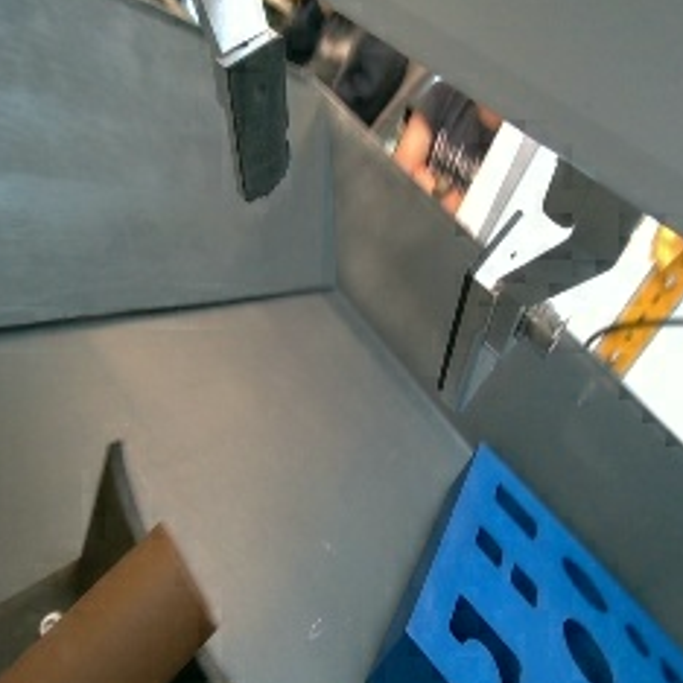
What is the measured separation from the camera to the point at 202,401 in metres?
0.368

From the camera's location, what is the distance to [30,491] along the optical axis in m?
0.251

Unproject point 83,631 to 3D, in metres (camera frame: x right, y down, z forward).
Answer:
(-0.090, 0.076, 0.154)

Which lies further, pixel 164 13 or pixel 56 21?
pixel 164 13

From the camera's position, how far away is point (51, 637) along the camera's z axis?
0.512 ft

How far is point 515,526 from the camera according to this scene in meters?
0.396

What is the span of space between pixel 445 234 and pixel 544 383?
0.578 feet

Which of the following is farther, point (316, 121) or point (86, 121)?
point (316, 121)

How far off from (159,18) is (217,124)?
0.086 meters

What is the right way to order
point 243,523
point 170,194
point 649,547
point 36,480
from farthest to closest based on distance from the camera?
1. point 649,547
2. point 170,194
3. point 243,523
4. point 36,480

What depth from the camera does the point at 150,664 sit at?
0.156 m

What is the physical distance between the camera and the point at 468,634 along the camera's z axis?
310 mm

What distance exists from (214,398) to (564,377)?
0.378m

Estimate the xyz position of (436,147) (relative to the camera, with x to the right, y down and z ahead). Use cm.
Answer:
(23.8, -36.6, 115.7)

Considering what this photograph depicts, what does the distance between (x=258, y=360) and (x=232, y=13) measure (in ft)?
1.054

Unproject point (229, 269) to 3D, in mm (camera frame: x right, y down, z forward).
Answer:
(-117, -56, 474)

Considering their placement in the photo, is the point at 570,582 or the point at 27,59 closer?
the point at 27,59

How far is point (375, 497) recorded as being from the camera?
1.327ft

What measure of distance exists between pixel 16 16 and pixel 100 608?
33.7 cm

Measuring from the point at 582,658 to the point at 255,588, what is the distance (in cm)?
26.4

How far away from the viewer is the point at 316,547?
33.6cm

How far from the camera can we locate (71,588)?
22.6cm

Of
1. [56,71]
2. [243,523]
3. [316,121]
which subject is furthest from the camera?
[316,121]
